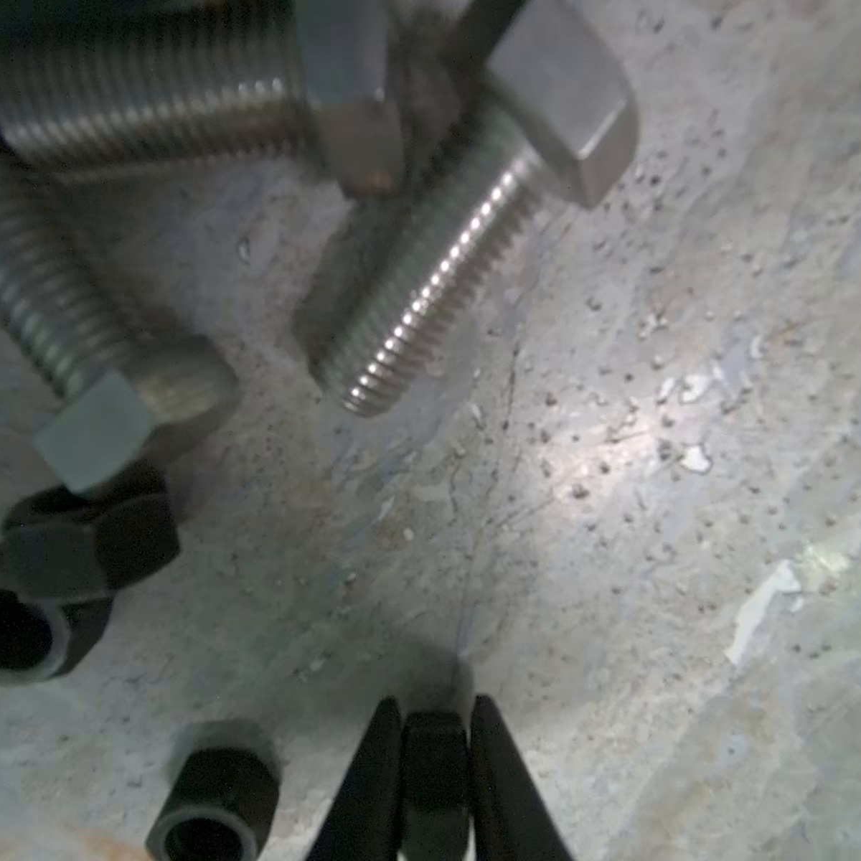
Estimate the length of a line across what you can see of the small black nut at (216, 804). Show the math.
Actual span: about 2.0 cm
Edges: (164, 804), (276, 804)
Span in pixels = 276 - 164 = 112 px
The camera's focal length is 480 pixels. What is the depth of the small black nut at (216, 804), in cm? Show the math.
Distance from the camera = focal length * actual span / span in pixels = 480 * 2.0 / 112 = 8.6 cm
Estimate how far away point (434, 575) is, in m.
0.091
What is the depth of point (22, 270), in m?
0.060
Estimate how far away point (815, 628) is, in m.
0.099
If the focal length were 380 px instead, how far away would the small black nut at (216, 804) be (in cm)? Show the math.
Distance from the camera = focal length * actual span / span in pixels = 380 * 2.0 / 112 = 6.8 cm
